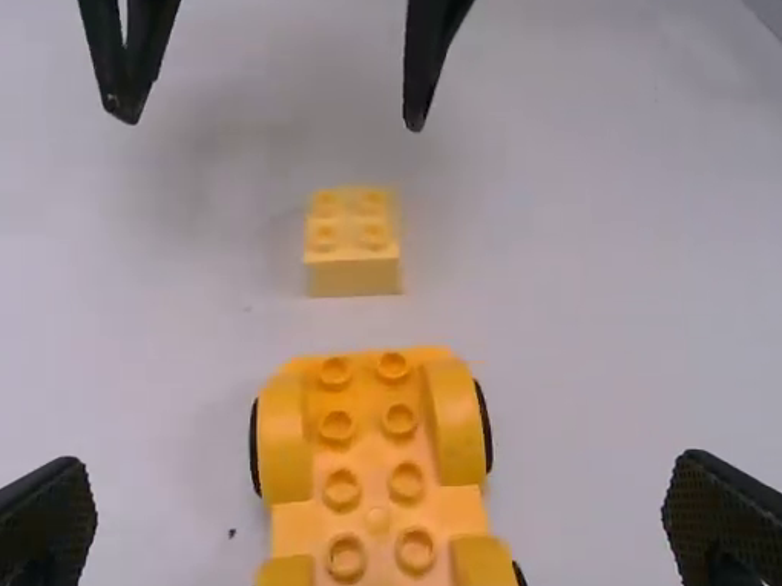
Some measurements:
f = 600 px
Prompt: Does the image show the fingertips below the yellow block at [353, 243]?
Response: Yes

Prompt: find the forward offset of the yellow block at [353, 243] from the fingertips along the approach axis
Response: About 11.9 centimetres

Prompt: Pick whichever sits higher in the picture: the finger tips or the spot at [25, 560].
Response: The finger tips

